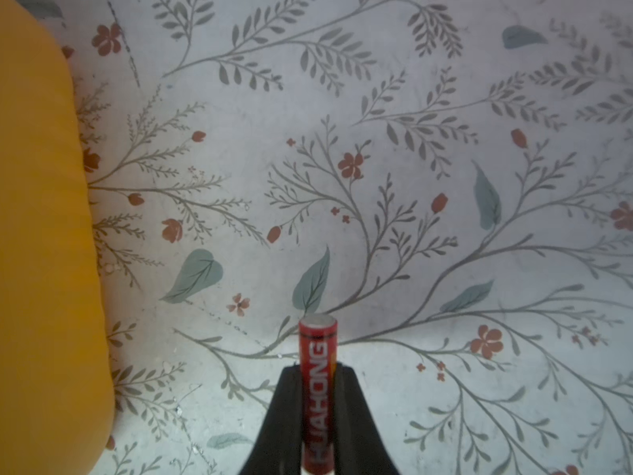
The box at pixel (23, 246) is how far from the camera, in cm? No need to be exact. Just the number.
10

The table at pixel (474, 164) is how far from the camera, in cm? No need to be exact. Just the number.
13

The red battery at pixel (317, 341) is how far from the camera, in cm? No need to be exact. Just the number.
7

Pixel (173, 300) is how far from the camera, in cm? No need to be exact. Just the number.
14

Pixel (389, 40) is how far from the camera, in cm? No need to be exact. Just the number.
14

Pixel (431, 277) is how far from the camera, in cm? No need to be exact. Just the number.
13

